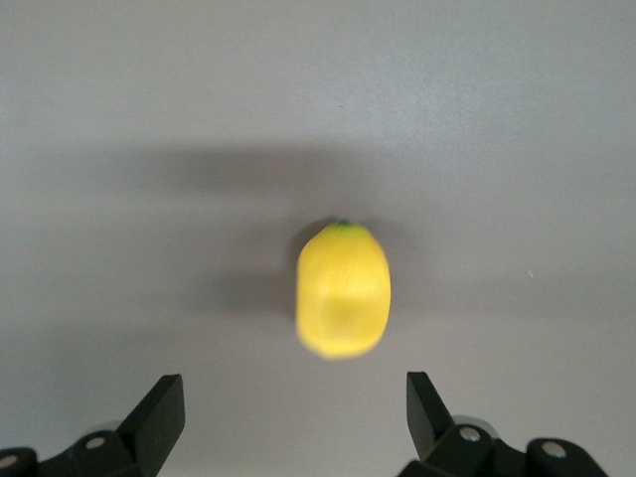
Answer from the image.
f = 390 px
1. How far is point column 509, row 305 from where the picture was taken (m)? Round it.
Around 0.27 m
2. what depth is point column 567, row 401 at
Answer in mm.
Around 288 mm
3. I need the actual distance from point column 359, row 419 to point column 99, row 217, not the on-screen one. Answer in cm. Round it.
Around 24 cm
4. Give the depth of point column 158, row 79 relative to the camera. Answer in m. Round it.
Around 0.23 m
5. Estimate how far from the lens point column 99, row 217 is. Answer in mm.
Around 255 mm
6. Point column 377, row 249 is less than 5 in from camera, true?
No
